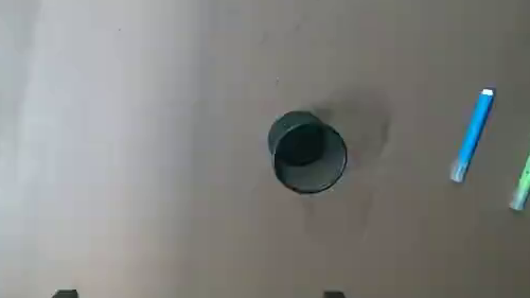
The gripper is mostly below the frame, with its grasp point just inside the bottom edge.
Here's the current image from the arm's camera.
Measured from the fingertips, the pen holder seen at (307, 153) is 16.4 inches away.
